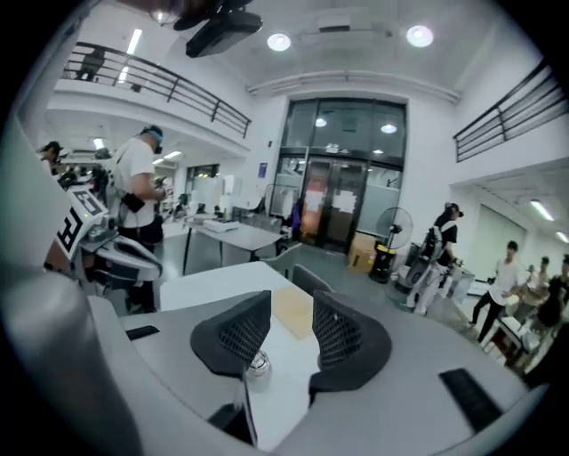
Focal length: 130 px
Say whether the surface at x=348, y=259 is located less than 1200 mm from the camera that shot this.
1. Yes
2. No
2
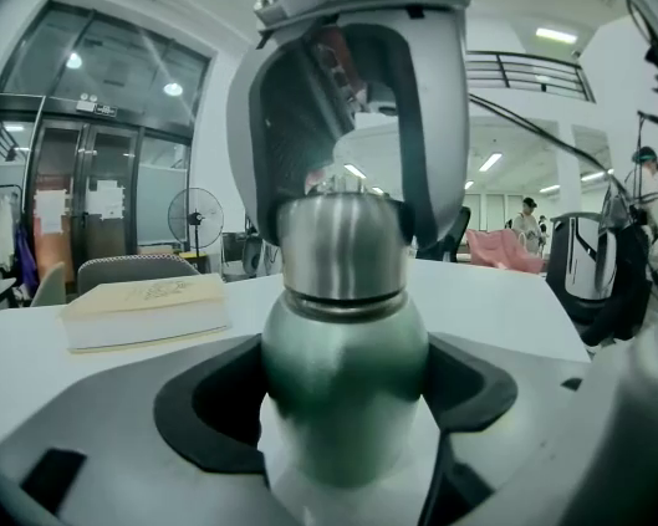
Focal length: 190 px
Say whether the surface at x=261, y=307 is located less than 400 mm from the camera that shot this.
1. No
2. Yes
2
